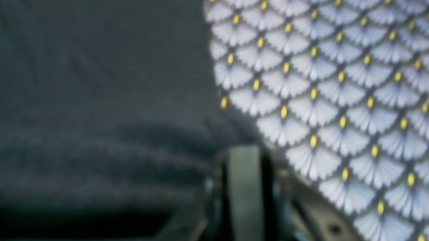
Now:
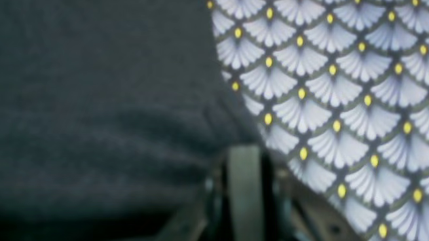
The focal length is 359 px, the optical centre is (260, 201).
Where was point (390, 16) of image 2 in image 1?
[418, 237]
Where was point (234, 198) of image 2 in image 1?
on the gripper
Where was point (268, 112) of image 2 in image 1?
out of view
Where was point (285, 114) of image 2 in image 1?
out of view
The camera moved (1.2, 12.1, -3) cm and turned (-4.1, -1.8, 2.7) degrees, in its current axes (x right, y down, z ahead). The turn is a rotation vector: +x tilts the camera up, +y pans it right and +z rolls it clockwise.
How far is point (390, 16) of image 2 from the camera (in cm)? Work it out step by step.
Match in image 1: (418, 237)
Lens distortion: small
With the camera's turn undone = (418, 237) rotated by (4.1, 1.8, -2.7) degrees = (432, 204)
Parallax in y = 204 − 16 = 188 px
Pixels from centre = 204 − 201 = 3 px
Depth = (focal length × move down − pixels from centre × move ahead) ÷ parallax = (359 × 12.1 − 3 × (-3)) ÷ 188 = (4343.9 − (-9)) ÷ 188 = 4352.9 ÷ 188 = 23.2 cm
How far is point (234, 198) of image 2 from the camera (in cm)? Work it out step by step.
Match in image 1: it moves with the camera, so can't triangulate
Estimated depth ≈ 10.3 cm
